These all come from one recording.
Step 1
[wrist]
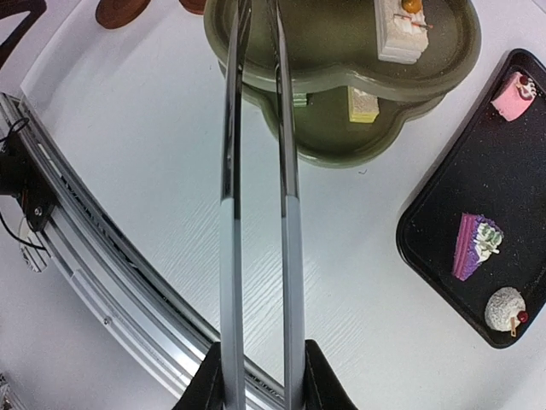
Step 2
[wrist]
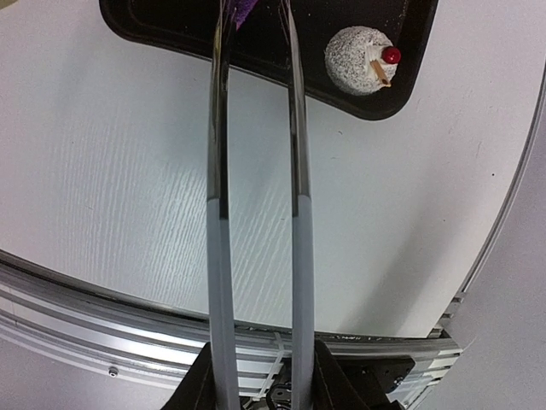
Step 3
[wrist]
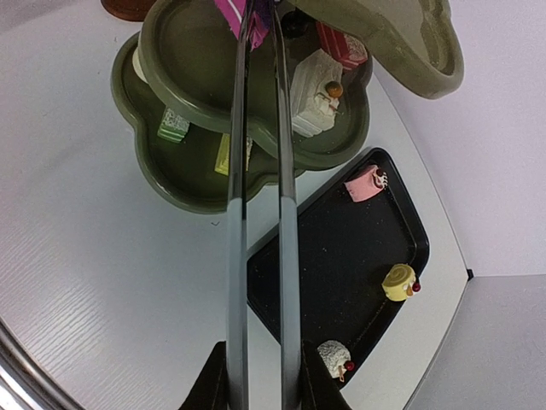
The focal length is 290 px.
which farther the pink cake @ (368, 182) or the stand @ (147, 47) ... pink cake
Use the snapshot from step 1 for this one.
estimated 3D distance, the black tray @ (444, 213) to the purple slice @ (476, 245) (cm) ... 5
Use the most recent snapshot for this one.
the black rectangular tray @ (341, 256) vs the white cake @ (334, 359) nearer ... white cake
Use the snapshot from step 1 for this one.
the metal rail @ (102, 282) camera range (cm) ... 34
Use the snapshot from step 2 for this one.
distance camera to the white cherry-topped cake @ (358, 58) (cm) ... 18
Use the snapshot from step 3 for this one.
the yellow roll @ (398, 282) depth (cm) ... 42
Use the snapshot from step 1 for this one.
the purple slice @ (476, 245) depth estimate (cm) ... 25
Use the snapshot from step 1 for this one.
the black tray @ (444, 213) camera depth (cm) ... 29
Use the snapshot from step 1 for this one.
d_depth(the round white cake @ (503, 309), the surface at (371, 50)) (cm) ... 7
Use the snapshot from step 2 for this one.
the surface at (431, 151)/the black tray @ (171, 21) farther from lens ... surface at (431, 151)
